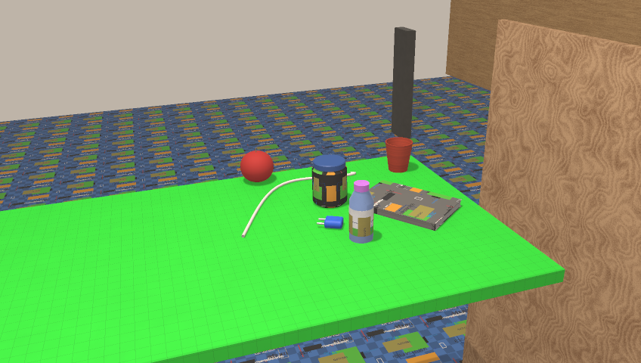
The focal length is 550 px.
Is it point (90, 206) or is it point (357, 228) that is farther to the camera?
point (90, 206)

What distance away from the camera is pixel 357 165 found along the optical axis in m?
1.46

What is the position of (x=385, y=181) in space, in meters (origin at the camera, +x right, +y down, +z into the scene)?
(0.155, 0.001, 1.322)

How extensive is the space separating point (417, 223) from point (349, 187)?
24.2 centimetres

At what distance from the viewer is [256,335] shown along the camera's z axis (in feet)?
2.76

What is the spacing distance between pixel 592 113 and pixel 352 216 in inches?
23.41

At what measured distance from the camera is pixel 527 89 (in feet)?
4.62

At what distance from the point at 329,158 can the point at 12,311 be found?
0.67 meters

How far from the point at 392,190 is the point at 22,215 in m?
0.84

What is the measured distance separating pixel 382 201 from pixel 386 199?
0.01 meters

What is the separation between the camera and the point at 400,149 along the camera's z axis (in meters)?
1.38

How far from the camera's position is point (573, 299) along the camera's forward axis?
1357 millimetres

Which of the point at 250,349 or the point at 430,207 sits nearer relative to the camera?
the point at 250,349

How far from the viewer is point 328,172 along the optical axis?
1.20 meters

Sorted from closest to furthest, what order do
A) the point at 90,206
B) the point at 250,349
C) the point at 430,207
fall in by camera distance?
the point at 250,349 < the point at 430,207 < the point at 90,206

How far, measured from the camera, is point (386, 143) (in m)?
1.40

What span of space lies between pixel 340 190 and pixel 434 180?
0.28 metres

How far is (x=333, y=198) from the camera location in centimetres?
122.1

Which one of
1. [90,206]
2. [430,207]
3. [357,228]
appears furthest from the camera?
[90,206]

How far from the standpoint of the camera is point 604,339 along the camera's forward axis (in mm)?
1276

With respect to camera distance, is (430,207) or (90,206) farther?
(90,206)

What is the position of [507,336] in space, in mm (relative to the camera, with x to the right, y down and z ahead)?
(562, 464, 1656)

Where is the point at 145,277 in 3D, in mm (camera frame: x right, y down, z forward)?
(-316, 173, 996)
